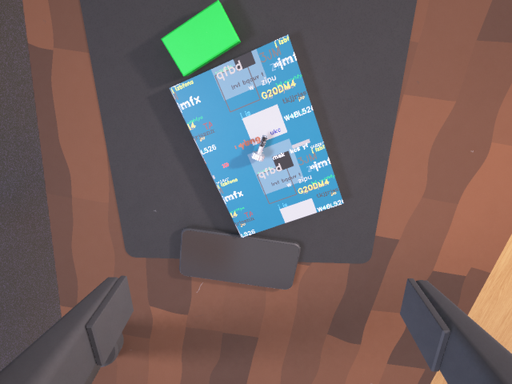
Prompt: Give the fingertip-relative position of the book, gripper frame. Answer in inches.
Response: left: 1.1 / up: 0.8 / forward: 9.0

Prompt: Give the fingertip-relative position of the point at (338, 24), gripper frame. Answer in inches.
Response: right: 2.7 / up: 4.6 / forward: 9.4

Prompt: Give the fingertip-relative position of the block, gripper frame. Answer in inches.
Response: left: 2.4 / up: 4.1 / forward: 8.7

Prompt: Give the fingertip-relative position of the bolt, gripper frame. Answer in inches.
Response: left: 0.2 / up: 0.0 / forward: 8.6

